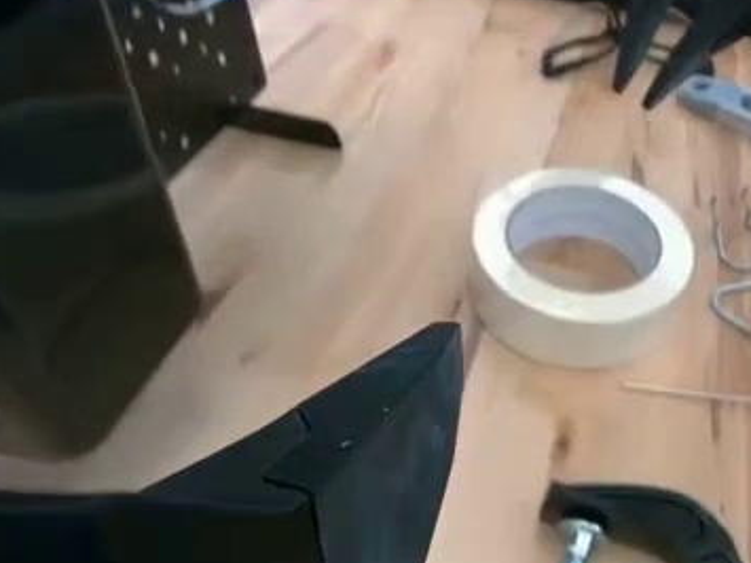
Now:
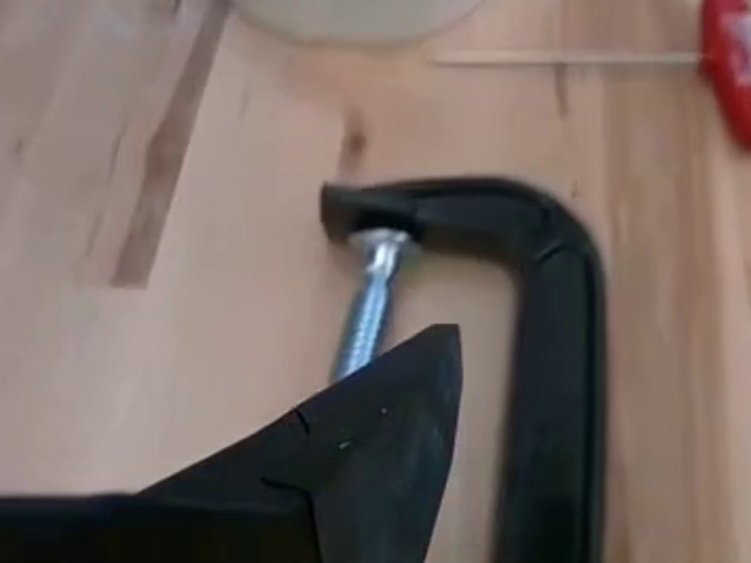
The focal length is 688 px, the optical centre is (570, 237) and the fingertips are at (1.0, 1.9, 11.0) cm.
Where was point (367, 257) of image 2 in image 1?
[570, 539]
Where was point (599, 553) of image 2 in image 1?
out of view
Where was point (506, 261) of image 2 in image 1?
[669, 559]
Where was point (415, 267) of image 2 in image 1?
[603, 554]
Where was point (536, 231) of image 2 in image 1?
[694, 538]
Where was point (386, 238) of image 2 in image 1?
[584, 526]
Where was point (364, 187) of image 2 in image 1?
[573, 484]
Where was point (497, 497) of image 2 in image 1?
out of view
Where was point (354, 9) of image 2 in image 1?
[573, 346]
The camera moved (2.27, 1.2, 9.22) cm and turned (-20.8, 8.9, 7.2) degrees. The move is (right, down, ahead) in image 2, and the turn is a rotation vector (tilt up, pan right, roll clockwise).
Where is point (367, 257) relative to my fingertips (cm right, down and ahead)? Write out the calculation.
Match in image 1: (570, 539)
Lens distortion: small
Without the rotation = (570, 539) rotated by (20.8, -8.9, -7.2) degrees = (486, 278)
Shift in x = 486 - 367 = 119 px
Pixels from centre = 486 - 570 = -84 px
Depth = (focal length * move right - pixels from centre * move ahead) / shift = (688 * 2.27 - (-84) * 9.22) / 119 = (1561.76 - (-774.48)) / 119 = 2336.24 / 119 = 19.6 cm
Right of the camera = (x - centre x) * depth / focal length = (367 - 570) * 19.6 / 688 = -5.8 cm
Down from the camera = (y - centre y) * depth / focal length = (257 - 237) * 19.6 / 688 = 0.6 cm
Offset = (right, down, depth) - fingertips = (-5.8, 0.6, 19.6) - (1.0, 1.9, 11.0) = (-6.8, -1.3, 8.6) cm
Would the fingertips close on that exact spot? no
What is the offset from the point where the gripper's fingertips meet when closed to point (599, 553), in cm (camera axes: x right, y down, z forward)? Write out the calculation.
Match in image 1: out of view, so can't triangulate
Estimated depth: about 16.9 cm
Right of the camera = (x - centre x) * depth / focal length = (599 - 570) * 16.9 / 688 = 0.7 cm
Down from the camera = (y - centre y) * depth / focal length = (553 - 237) * 16.9 / 688 = 7.8 cm
Offset = (right, down, depth) - fingertips = (0.7, 7.8, 16.9) - (1.0, 1.9, 11.0) = (-0.3, 5.9, 5.9) cm
Would the fingertips close on that exact spot? no
